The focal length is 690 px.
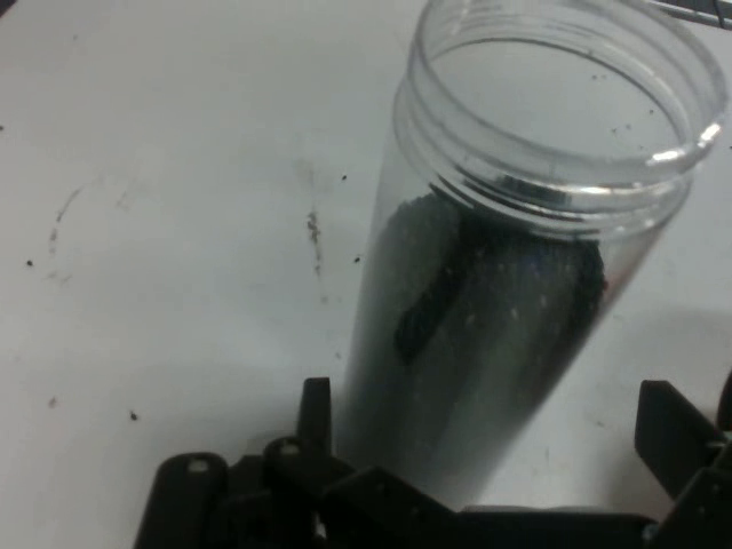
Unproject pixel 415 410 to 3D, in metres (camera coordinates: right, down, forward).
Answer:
(0.014, 0.039, 0.200)

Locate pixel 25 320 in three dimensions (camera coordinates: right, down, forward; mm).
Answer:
(-140, 19, 287)

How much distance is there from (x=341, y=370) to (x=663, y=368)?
145 millimetres

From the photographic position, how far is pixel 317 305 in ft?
1.012

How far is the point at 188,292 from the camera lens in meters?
0.304

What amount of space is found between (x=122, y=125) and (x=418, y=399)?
24.8cm

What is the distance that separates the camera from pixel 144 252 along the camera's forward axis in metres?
0.315

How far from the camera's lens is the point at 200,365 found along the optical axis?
284mm

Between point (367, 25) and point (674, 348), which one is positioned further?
point (367, 25)

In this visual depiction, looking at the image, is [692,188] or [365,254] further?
[692,188]

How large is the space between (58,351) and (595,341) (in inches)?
9.05

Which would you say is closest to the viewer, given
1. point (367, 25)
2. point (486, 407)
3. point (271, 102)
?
point (486, 407)

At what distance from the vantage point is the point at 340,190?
354mm

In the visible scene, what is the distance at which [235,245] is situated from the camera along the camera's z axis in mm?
324

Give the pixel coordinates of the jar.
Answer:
(502, 286)

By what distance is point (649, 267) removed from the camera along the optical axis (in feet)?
1.141

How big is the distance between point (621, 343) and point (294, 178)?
0.177 m

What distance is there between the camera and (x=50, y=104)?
367 millimetres
